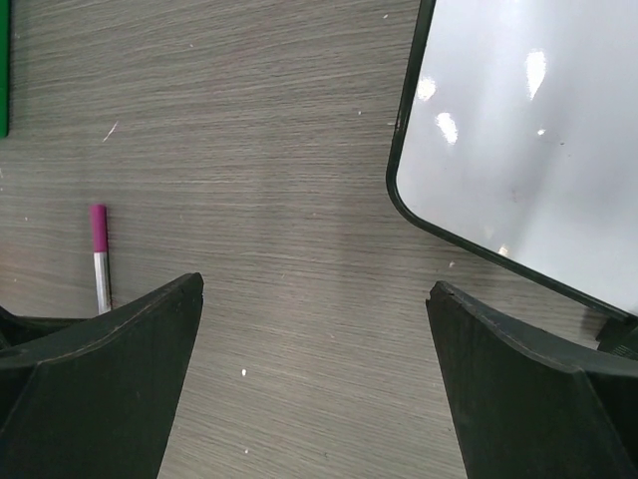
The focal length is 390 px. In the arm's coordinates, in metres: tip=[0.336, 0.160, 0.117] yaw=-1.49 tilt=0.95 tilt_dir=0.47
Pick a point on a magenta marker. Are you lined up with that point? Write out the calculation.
Magenta marker: pixel (98, 210)
Where the gripper would land if lowered vertically: (391, 266)
Gap right in the image ≈ -0.266 m
Gap up in the image ≈ 0.037 m
Image right, in the arm's axes = (cos(yaw), sin(yaw)) = (cos(-1.49), sin(-1.49)) = (0.081, -0.997)
Image up, in the arm's axes = (-sin(yaw), cos(yaw)) = (0.997, 0.081)
Move = gap right × image right + gap up × image up = -0.266 × (0.081, -0.997) + 0.037 × (0.997, 0.081) = (0.015, 0.268) m
Goal = tip + move = (0.336, 0.160) + (0.015, 0.268) = (0.351, 0.428) m
Length of the move = √(0.015² + 0.268²) = 0.268 m
Lined up (within 0.02 m)? 0.268 ≥ 0.02, so no
